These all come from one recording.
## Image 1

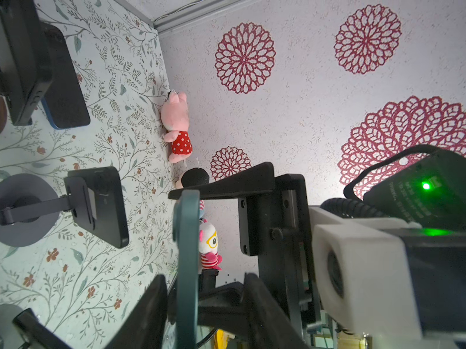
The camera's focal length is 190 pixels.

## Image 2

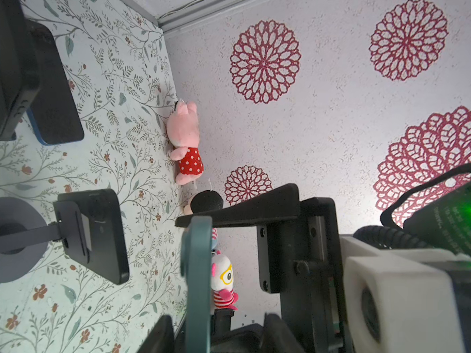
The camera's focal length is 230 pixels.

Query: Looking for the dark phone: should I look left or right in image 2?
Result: Left
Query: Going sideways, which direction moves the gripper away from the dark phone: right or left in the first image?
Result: Right
